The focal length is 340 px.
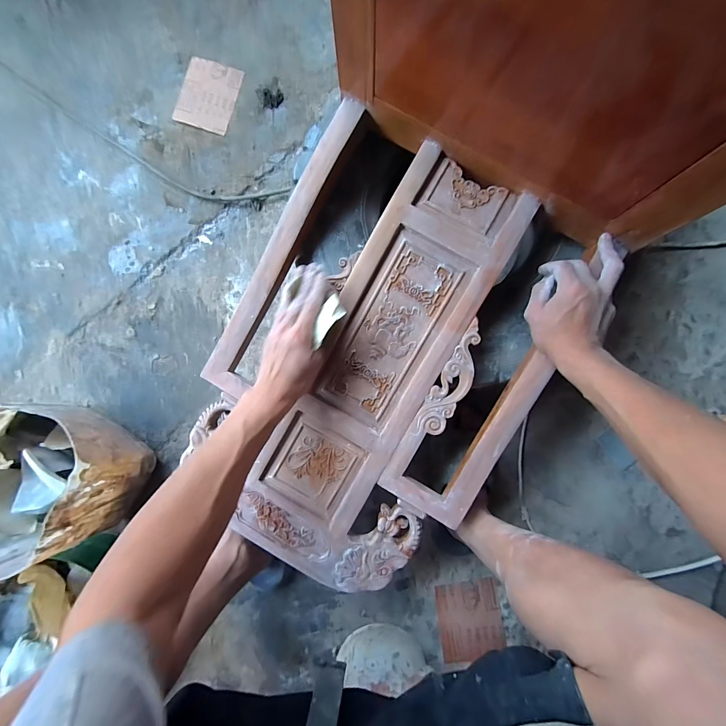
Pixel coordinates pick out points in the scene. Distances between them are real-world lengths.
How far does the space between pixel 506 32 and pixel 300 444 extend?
63.2 cm

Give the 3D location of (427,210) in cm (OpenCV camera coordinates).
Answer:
(8.5, -20.3, 44.8)

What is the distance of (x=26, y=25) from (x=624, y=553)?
4.968ft

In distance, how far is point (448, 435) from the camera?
1.934 feet

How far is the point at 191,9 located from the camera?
0.670 meters

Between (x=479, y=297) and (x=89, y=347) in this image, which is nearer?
(x=479, y=297)

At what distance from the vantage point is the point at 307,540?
0.481 meters

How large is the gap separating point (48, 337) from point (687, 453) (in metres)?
0.985

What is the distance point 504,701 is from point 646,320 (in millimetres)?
647

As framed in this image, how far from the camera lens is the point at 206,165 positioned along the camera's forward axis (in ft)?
2.224

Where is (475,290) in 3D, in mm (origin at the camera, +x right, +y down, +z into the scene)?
(148, -95, 441)

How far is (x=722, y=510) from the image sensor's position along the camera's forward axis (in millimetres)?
236

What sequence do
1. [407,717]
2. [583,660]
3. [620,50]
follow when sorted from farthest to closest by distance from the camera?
[620,50], [407,717], [583,660]

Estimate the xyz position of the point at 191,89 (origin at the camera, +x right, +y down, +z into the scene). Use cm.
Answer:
(-34.1, -54.6, 67.0)

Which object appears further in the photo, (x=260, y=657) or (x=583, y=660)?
(x=260, y=657)

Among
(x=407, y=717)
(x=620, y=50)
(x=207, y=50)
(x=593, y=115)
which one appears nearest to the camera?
(x=407, y=717)

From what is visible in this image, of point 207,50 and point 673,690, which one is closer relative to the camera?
point 673,690

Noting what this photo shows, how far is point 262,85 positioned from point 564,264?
67.5 centimetres

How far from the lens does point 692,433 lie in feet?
0.885

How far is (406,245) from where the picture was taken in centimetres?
45.0

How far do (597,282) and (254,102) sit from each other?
71.0cm

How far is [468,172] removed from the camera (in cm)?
44.7

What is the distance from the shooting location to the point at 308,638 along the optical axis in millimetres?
612
